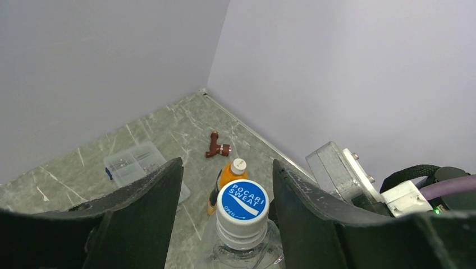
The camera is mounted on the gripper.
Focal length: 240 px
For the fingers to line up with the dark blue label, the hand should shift 1.0 cm right.
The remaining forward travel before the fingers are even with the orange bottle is 18.4 cm.
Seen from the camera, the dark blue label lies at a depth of 13.4 cm.
